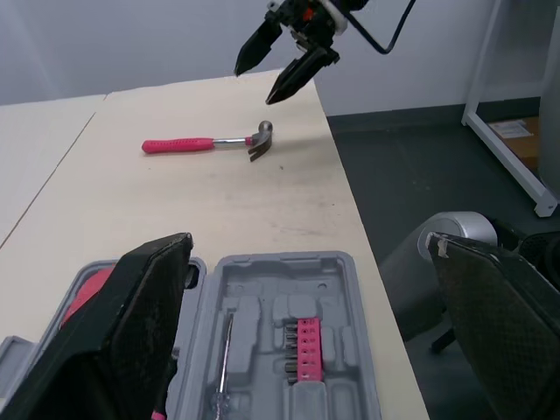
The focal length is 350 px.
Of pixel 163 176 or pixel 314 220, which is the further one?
pixel 163 176

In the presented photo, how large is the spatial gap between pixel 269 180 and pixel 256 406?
249mm

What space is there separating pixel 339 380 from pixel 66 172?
441mm

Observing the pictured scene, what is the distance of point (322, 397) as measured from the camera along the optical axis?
21.1 cm

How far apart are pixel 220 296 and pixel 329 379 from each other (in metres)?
0.103

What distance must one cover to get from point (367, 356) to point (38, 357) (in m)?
0.236

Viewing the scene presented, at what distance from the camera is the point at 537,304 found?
0.062 metres

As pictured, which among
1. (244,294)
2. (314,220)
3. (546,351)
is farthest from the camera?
(314,220)

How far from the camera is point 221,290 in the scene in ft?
0.924

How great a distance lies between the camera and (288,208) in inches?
14.73

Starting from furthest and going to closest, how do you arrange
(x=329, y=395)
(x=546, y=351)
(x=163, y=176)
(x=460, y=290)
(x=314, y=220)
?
(x=163, y=176) > (x=314, y=220) > (x=329, y=395) > (x=460, y=290) > (x=546, y=351)

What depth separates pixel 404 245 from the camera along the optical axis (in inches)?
17.49

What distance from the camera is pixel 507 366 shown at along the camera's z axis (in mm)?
69

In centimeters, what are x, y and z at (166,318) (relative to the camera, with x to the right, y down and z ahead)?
(-2.6, 2.5, 7.8)

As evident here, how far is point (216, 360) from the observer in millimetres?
235

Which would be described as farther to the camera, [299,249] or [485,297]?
[299,249]

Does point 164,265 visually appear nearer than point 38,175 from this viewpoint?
Yes

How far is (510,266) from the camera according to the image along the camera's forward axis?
2.83 inches

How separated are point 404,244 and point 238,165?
0.776ft

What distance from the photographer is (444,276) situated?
96 millimetres

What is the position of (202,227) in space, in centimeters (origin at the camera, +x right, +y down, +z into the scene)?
(-8.3, 1.9, 36.4)

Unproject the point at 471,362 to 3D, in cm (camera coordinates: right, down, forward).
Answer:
(4.6, 3.7, 8.2)

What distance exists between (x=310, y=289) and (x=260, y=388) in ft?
0.288
